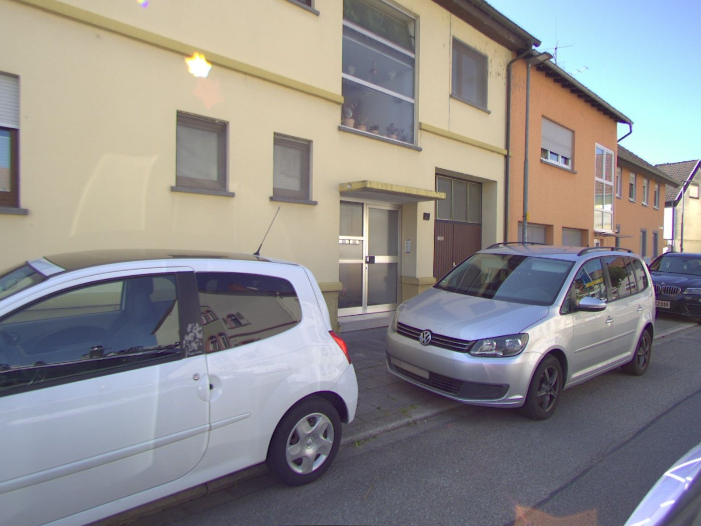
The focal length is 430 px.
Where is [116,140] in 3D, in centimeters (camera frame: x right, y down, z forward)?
(-281, -141, 508)

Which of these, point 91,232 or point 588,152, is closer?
point 91,232

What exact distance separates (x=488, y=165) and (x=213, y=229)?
7.43 m

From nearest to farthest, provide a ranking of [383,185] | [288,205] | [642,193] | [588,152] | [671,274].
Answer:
[288,205] < [383,185] < [671,274] < [588,152] < [642,193]

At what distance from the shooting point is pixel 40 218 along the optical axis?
4.60 m

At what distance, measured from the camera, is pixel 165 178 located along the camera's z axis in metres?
5.51

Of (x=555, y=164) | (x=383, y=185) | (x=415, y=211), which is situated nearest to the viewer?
(x=383, y=185)

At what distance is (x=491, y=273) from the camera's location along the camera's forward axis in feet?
20.6

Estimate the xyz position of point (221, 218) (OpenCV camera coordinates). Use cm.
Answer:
(-183, -60, 607)

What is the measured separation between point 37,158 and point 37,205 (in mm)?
498

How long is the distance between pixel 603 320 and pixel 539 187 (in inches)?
346

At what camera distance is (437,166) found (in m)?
9.68

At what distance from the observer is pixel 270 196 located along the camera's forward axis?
659cm

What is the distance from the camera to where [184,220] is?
5.71 metres

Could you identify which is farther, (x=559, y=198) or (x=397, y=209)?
(x=559, y=198)

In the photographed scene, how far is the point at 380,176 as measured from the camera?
8.24m

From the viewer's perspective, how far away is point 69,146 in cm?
475

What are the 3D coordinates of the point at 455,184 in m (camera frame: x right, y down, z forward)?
(2.57, -1.84, 10.76)

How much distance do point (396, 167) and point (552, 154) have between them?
7.53 metres

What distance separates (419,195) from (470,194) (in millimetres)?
3388

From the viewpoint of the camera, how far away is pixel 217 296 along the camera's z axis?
9.95 ft

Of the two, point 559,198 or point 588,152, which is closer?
point 559,198

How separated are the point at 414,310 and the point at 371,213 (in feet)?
18.6
